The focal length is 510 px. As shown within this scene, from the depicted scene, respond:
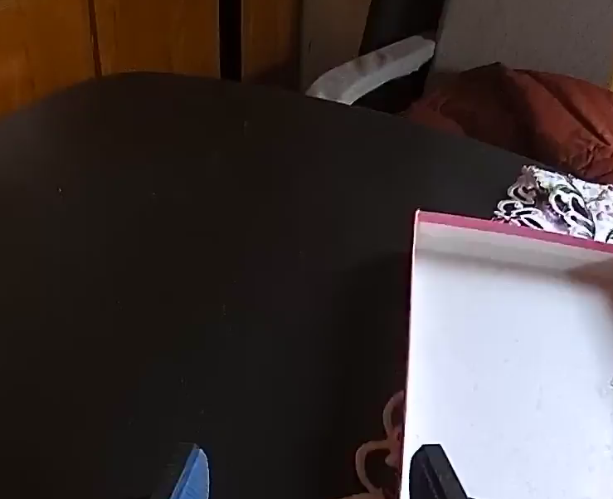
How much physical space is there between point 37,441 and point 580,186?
0.488m

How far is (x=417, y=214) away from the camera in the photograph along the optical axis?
358 millimetres

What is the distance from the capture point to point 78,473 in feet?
0.718

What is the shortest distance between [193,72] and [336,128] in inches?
27.26

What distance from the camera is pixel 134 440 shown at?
23.7 centimetres

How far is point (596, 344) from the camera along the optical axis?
0.965 feet

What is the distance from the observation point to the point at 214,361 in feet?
0.923

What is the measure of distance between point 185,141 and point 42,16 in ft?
1.548

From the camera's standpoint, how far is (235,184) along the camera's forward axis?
0.448 m

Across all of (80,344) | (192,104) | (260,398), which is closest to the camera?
(260,398)

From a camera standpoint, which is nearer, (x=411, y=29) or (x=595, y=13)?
(x=595, y=13)

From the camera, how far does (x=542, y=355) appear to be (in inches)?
11.26

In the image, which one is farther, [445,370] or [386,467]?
[445,370]

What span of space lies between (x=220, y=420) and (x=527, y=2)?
39.27 inches

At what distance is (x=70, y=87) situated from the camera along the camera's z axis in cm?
71.1

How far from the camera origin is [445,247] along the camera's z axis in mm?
363

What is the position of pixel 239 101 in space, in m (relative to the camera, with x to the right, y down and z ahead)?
(-0.083, -0.186, 0.618)

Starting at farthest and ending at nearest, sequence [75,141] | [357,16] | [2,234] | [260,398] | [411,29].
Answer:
[357,16] → [411,29] → [75,141] → [2,234] → [260,398]

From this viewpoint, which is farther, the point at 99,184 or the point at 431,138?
the point at 431,138

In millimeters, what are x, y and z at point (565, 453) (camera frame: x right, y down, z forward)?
(137, 103, 228)

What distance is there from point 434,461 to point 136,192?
1.295 ft

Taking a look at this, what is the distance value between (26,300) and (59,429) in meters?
0.120

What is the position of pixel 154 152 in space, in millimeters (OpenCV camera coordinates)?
(-154, -102, 502)
